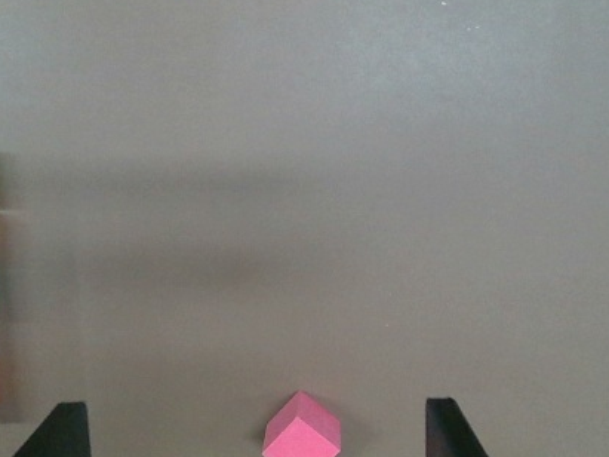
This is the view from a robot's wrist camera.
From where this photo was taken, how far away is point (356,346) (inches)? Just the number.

25.5

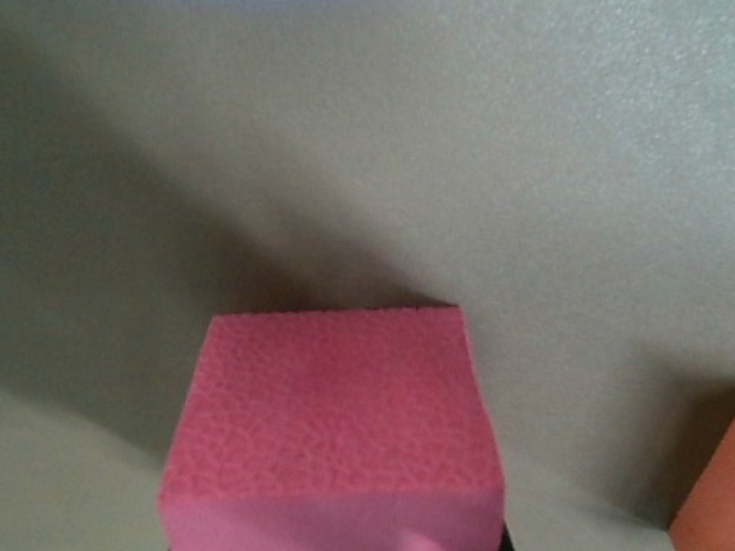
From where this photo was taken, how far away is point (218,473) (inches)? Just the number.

4.6

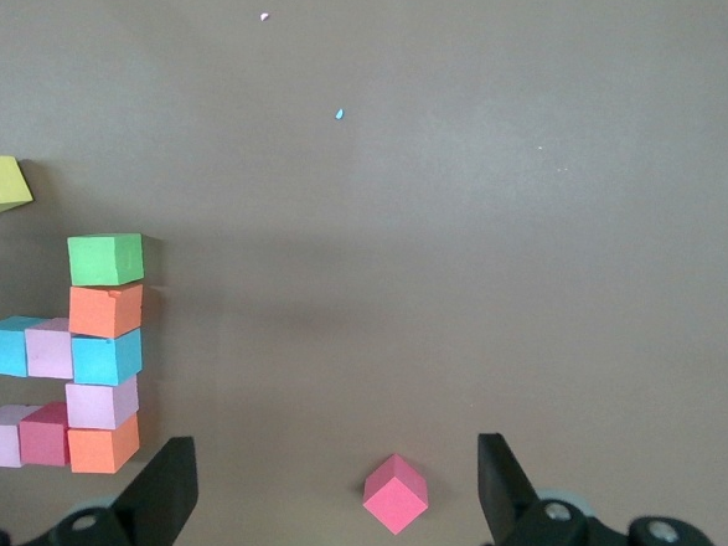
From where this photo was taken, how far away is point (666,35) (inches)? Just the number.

21.5

